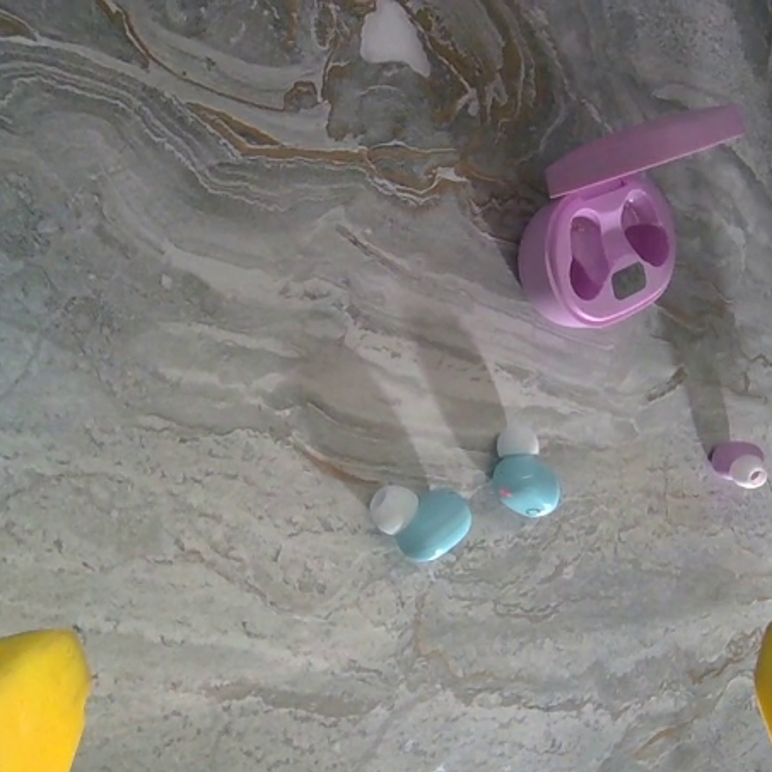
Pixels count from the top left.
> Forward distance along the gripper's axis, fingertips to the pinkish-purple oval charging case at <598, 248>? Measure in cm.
It's 13.0 centimeters.
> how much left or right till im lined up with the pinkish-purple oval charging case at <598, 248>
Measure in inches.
2.1 inches right, roughly.
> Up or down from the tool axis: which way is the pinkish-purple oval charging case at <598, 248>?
Shift up.
